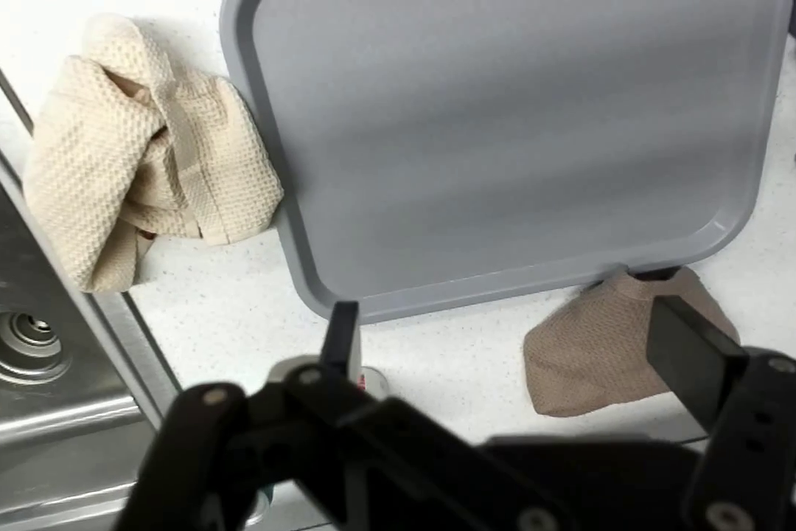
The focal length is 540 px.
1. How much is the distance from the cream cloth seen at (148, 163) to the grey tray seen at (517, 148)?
28.1 centimeters.
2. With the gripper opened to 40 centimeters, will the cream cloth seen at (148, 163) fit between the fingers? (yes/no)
Yes.
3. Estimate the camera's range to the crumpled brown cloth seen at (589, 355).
50.5 centimeters.
